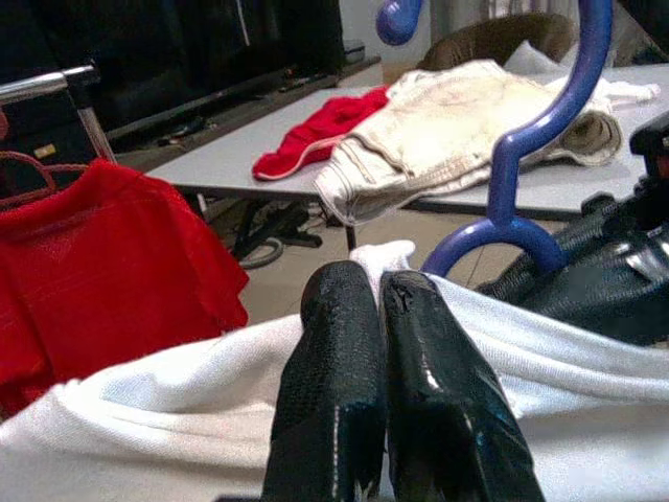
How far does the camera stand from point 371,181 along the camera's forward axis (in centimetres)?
47.8

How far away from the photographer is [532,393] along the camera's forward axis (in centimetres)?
10.2

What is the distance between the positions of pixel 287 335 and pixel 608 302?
0.08 meters

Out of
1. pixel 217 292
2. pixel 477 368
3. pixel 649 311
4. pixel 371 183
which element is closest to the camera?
pixel 477 368

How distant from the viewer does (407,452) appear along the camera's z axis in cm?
6.2

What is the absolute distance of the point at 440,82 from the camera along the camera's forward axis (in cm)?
66.5

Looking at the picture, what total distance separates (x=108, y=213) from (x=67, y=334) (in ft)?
0.63

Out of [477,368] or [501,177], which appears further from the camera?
[501,177]

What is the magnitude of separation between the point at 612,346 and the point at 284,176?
1.859 ft

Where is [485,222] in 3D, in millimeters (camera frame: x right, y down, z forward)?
(38, -8, 109)

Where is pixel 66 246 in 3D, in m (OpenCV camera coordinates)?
(-0.357, -0.012, 0.551)

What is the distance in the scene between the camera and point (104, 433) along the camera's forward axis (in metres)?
0.10

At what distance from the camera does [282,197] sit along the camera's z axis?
0.59m

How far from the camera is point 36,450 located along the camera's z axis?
0.346ft

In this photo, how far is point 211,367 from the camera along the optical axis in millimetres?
99

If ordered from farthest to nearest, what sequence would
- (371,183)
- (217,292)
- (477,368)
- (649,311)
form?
(217,292) > (371,183) > (649,311) > (477,368)

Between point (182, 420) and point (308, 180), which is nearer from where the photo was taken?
point (182, 420)

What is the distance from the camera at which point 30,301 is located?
569mm

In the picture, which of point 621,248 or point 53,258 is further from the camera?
point 53,258

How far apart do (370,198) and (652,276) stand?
15.38 inches

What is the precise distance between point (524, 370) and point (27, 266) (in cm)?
63.3

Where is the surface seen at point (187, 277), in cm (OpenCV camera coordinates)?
(-22.5, 3.4, 62.9)

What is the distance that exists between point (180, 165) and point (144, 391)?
0.74 m
